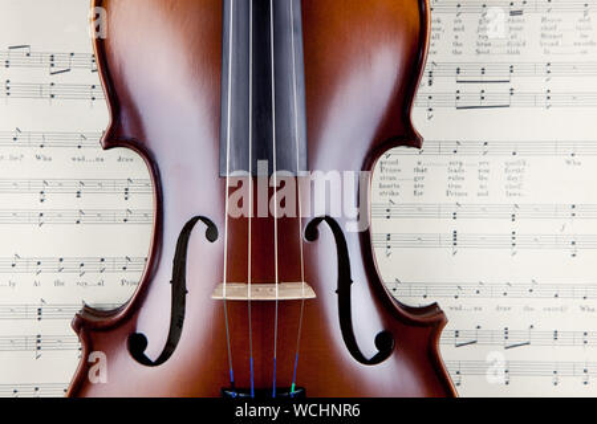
**i need the depth for the violin bridge near (264, 292)
(a) 33.0 cm (b) 74.0 cm (c) 49.4 cm**
a

**Which is further into the scene, the surface at (143, 224) or the surface at (162, 31)?
(a) the surface at (143, 224) (b) the surface at (162, 31)**
a

**Need depth of the f-hole near (177, 297) from the camera.
(a) 22.4 cm (b) 33.8 cm (c) 9.8 cm (d) 14.8 cm**
b

**depth from camera for the surface at (312, 170)
(a) 188.3 cm (b) 34.8 cm (c) 107.3 cm (d) 61.1 cm**
b

**Depth to the surface at (372, 78), please.
(a) 22.4 cm (b) 35.6 cm**
b

